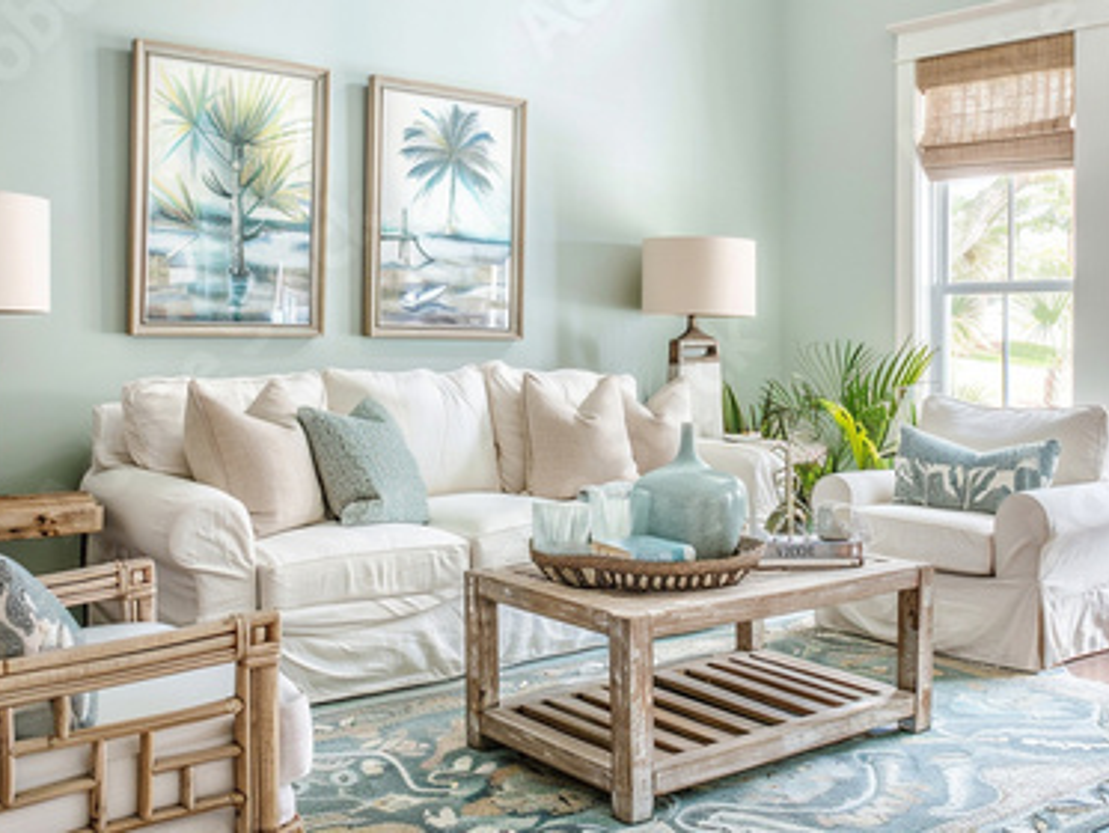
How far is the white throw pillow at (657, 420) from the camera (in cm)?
474.2
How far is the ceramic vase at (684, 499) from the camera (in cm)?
297.1
